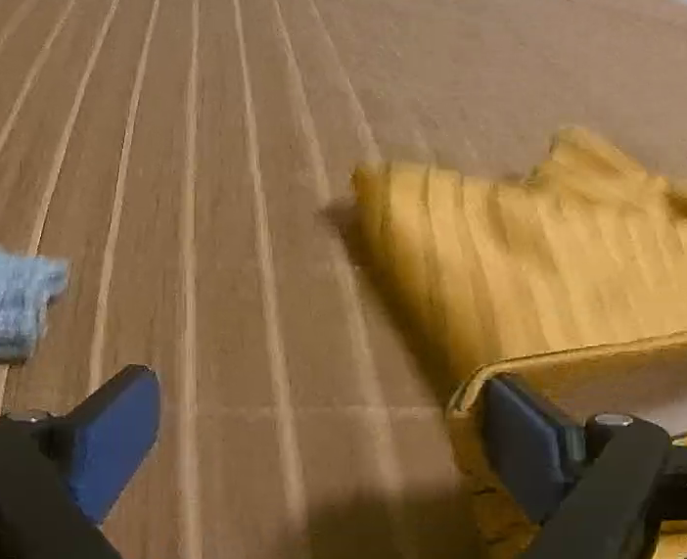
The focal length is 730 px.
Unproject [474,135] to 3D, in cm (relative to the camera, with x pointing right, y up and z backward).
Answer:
(7.3, 8.0, -40.2)

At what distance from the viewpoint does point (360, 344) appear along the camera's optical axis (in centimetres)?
24.9

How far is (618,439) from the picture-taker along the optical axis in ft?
0.332

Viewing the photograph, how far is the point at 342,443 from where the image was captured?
0.214 m

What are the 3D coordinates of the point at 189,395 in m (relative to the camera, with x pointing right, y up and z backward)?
(-0.046, -0.035, -0.214)

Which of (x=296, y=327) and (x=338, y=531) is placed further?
(x=296, y=327)

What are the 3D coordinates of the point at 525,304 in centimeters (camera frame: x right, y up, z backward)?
(6.2, -0.9, -24.5)

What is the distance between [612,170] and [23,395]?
0.880 ft

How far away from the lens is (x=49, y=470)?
0.088 metres

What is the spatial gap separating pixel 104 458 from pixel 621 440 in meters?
0.082

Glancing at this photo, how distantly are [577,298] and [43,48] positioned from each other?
0.308m

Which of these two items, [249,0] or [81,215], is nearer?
[81,215]

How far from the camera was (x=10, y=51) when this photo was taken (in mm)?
361

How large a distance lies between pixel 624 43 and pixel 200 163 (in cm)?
54.6

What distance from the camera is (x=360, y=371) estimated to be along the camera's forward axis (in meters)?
0.239

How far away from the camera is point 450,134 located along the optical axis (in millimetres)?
397

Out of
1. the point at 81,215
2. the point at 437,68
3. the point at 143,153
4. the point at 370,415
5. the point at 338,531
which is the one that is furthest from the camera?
the point at 437,68

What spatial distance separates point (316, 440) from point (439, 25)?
441 mm

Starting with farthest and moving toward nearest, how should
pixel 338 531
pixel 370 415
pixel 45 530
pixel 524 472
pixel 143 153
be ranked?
pixel 143 153
pixel 370 415
pixel 338 531
pixel 524 472
pixel 45 530

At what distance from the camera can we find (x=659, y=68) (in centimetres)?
64.4

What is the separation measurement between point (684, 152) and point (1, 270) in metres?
0.445

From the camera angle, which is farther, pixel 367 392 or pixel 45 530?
pixel 367 392

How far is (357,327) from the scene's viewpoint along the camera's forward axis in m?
0.255
